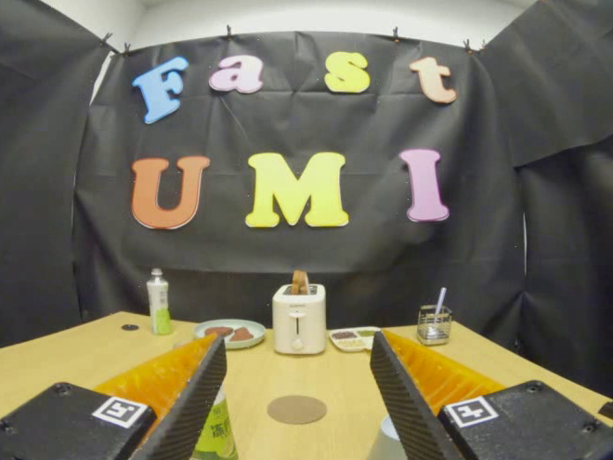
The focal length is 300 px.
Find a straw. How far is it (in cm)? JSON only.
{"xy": [441, 298], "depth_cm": 70.7}
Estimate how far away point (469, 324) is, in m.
0.885
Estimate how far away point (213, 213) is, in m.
1.002
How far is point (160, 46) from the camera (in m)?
1.143
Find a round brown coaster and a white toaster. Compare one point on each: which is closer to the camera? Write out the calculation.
Round brown coaster: at (296, 410), depth ≈ 37.5 cm
White toaster: at (298, 317), depth ≈ 64.7 cm
Depths: 37.5 < 64.7
Closer to the camera: round brown coaster
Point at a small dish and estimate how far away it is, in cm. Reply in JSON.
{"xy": [354, 337], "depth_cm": 72.0}
